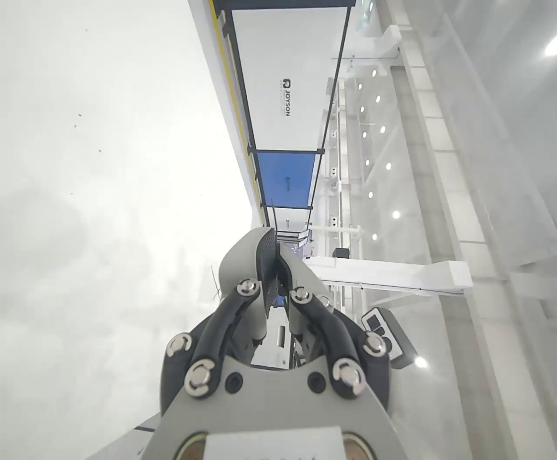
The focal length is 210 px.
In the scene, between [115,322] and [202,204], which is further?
[202,204]

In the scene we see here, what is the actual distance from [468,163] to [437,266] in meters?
2.085

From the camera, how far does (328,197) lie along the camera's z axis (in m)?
6.085

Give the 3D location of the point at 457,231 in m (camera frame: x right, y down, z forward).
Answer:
(3.329, -0.220, 3.568)

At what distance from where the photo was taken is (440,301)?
3.633 m

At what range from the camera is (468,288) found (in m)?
3.134

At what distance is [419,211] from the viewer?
14.550ft

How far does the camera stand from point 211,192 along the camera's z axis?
1.424 ft

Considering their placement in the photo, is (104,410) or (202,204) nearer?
(104,410)

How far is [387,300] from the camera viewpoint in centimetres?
492.0

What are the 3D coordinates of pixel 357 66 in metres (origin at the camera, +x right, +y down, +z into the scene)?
(2.486, -5.440, 5.981)

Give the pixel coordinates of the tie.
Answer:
(276,222)

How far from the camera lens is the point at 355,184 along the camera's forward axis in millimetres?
6213

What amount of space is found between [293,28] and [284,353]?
94.67 inches

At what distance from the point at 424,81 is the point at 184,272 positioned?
664.4 cm

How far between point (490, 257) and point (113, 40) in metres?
5.008

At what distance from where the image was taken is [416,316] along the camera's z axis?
4.076m

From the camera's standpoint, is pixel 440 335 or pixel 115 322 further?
pixel 440 335
